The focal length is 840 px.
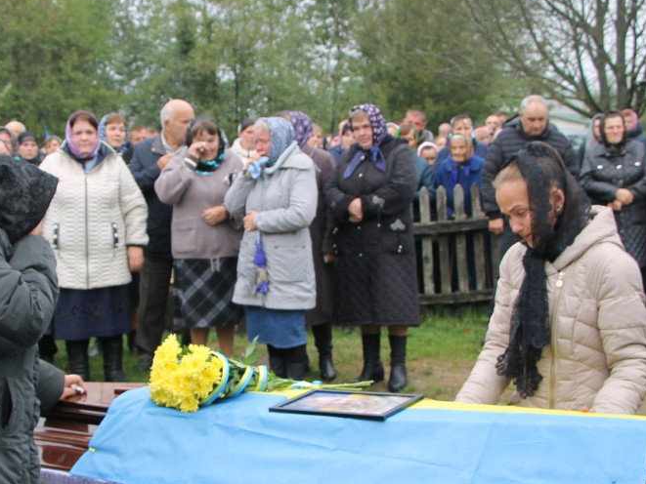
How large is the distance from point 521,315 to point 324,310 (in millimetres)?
3733

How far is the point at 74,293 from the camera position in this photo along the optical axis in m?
6.18

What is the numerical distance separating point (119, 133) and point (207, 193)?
77.0 inches

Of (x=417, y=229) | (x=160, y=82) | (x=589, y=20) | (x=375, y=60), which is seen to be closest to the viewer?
(x=417, y=229)

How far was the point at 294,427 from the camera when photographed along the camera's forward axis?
2694 mm

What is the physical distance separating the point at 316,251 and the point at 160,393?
4.22 meters

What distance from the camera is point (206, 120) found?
669cm

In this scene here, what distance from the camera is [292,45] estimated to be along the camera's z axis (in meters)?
21.7

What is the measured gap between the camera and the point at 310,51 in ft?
85.6

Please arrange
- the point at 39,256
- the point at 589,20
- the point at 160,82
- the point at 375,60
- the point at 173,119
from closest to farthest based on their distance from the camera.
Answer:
the point at 39,256 → the point at 173,119 → the point at 589,20 → the point at 160,82 → the point at 375,60

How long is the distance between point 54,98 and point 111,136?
61.8 ft

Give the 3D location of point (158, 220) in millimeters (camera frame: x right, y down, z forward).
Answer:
(-1391, -187, 7059)

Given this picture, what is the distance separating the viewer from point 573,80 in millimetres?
13411

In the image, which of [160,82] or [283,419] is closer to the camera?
[283,419]

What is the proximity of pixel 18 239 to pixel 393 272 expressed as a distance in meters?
4.19

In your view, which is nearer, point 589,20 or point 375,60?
point 589,20

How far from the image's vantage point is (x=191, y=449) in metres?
2.72

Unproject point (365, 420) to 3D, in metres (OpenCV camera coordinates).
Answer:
(0.13, 0.56, 2.68)

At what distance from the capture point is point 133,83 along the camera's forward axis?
2702 cm

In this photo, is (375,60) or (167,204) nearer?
(167,204)

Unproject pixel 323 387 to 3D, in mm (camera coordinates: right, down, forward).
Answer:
(2, 550, 3178)

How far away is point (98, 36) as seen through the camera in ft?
88.9

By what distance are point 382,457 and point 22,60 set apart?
25.2 metres
